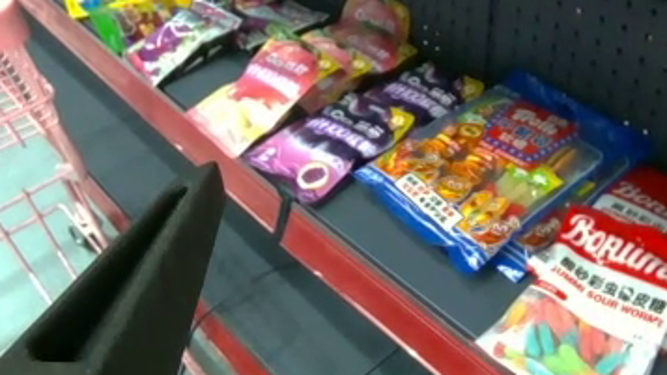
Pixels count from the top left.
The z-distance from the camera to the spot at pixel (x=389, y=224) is 21.6 inches.
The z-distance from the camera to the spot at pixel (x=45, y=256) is 49.0 inches.
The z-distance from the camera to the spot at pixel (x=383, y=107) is 26.5 inches.
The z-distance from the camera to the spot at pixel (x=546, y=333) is 16.9 inches.
